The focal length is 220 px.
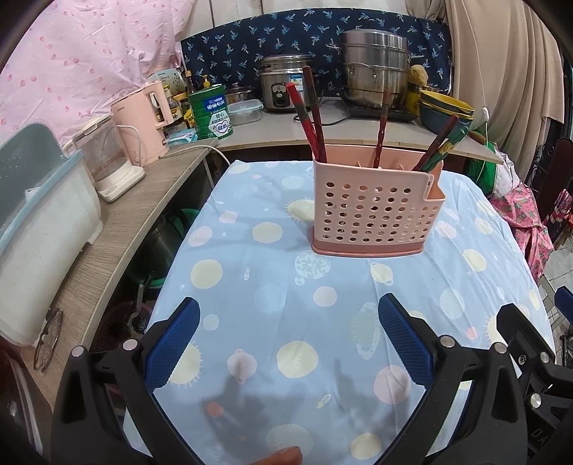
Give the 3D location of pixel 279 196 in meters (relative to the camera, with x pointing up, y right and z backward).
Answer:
(0.069, -0.015, -0.427)

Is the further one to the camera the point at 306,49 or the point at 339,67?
the point at 339,67

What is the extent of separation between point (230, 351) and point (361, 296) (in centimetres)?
17.9

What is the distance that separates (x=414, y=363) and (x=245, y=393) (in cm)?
20.3

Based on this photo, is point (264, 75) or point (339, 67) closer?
point (264, 75)

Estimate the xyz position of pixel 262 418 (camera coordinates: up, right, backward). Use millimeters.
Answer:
(-198, -26, -171)

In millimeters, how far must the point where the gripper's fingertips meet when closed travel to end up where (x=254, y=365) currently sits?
151

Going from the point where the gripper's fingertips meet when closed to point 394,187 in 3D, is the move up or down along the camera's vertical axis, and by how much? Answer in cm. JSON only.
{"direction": "up", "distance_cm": 8.6}

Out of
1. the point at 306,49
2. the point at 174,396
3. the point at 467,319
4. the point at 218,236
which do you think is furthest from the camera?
the point at 306,49

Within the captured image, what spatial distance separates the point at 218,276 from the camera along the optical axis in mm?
307

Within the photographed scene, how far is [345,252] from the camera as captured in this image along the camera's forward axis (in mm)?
314

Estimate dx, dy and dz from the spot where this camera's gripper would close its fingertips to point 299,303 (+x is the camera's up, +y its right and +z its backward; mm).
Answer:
(-56, 15, -140)

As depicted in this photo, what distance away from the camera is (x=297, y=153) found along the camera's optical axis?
2.163 feet

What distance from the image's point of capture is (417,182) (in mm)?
220

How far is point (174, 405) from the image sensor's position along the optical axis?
0.175m

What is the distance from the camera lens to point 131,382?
4.3 centimetres

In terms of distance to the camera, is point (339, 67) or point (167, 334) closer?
point (167, 334)

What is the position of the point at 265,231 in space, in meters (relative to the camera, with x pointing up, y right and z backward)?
(0.002, -0.035, -0.362)

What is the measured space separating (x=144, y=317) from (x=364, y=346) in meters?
0.566

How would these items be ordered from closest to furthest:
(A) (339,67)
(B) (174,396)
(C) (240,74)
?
(B) (174,396), (A) (339,67), (C) (240,74)

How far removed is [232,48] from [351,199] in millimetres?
1136

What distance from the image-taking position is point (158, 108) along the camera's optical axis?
51.6 centimetres

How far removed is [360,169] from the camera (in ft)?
0.715

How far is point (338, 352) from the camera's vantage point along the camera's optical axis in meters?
0.220

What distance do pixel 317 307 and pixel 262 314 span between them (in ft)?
0.227

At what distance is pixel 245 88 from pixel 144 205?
2.722ft

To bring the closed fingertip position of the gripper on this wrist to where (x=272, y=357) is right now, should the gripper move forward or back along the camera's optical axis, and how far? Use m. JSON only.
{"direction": "forward", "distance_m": 0.092}
